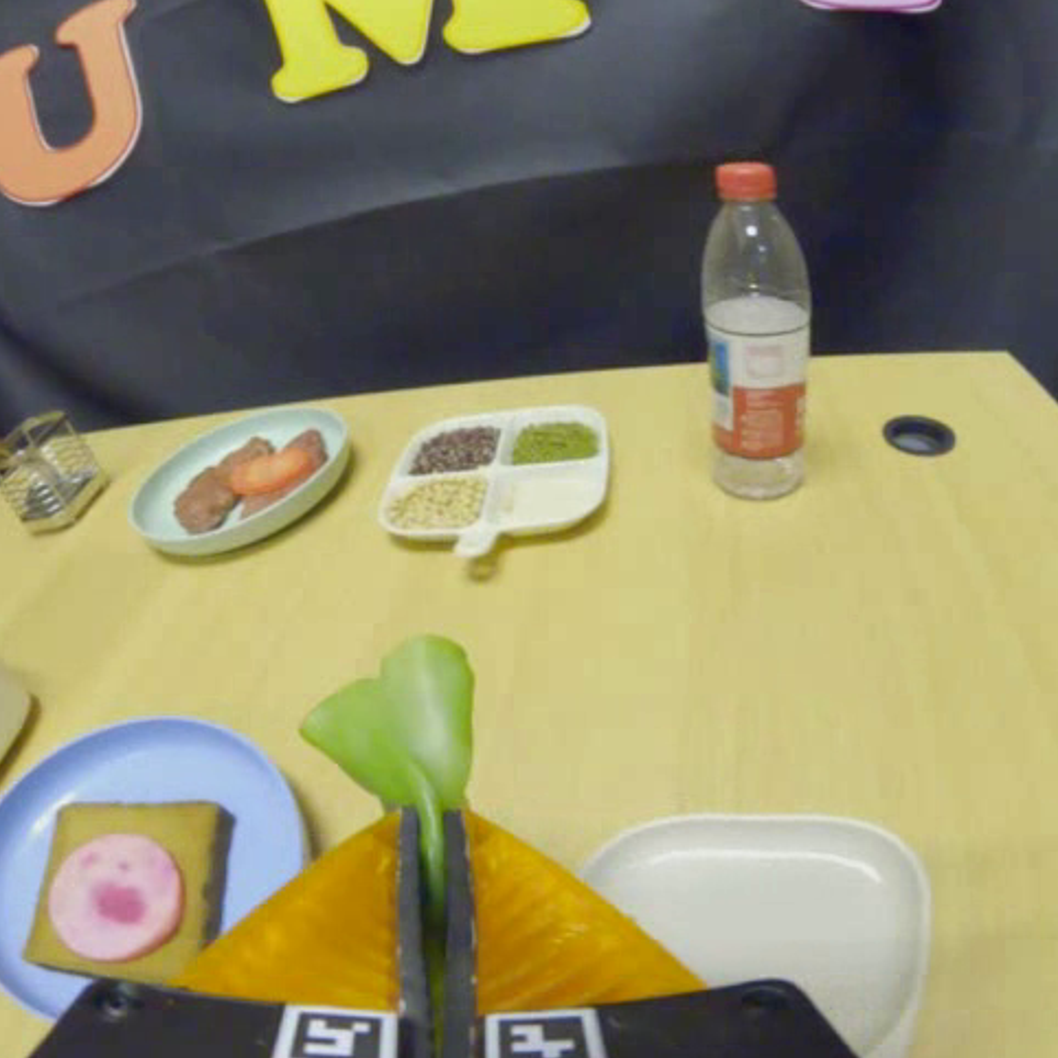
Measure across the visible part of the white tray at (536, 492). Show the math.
Real span ≈ 16.3 cm
Edges: (382, 494), (610, 472)
Span in pixels = sqrt((610 - 382)^2 + (494 - 472)^2) = 229 px
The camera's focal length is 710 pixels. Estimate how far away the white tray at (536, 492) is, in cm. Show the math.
Depth = focal length * real span / span in pixels = 710 * 16.3 / 229 = 50.5 cm
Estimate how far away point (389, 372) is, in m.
0.828
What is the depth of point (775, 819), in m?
0.236
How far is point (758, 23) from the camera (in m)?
0.476
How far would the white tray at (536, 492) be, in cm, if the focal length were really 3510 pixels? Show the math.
Depth = focal length * real span / span in pixels = 3510 * 16.3 / 229 = 249.8 cm
